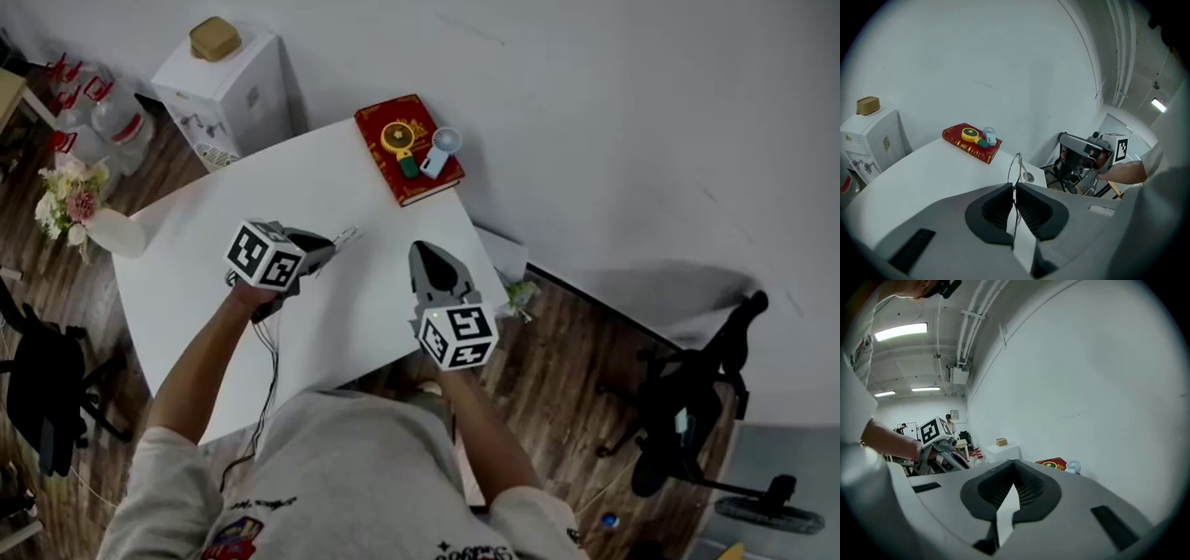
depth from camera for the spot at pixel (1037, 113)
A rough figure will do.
~808 mm.
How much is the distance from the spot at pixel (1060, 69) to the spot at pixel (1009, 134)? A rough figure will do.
~845 mm.
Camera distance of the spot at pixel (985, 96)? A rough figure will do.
~490 mm.
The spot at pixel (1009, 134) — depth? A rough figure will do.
~801 mm.
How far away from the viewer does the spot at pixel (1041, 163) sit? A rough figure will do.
~1737 mm.
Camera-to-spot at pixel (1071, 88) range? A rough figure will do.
~827 mm.
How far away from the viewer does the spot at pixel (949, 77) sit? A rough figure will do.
~320 mm.
